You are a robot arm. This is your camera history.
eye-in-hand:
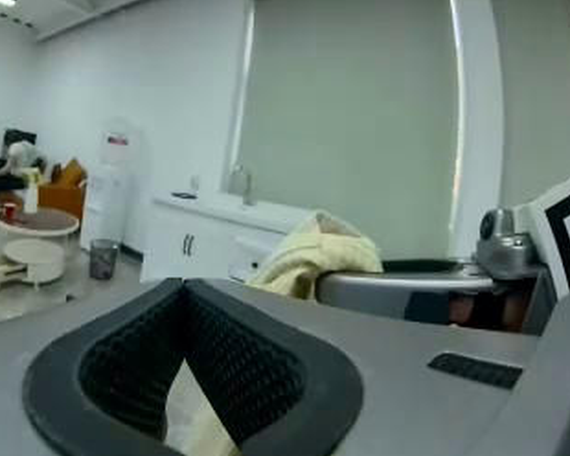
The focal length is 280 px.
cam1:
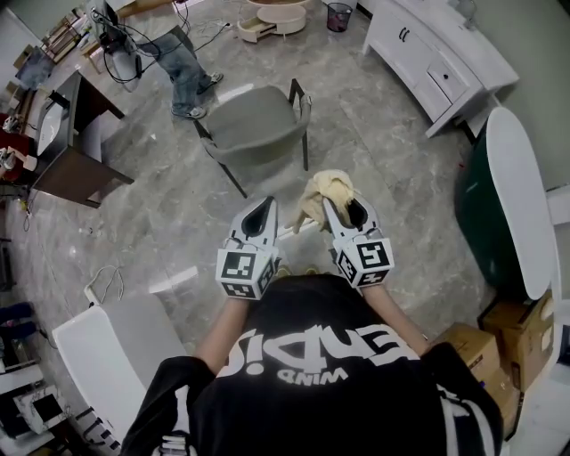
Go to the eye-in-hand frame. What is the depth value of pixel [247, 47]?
1.89 meters

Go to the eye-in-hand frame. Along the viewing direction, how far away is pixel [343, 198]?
1.93 meters

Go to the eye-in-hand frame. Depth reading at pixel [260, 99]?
1.96 meters

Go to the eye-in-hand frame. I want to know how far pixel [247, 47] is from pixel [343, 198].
1.35 meters

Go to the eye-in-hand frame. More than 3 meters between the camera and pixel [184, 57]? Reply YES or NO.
NO

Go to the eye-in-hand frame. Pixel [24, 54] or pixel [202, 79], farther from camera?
pixel [24, 54]

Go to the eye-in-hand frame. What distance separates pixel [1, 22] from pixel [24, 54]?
0.65 meters

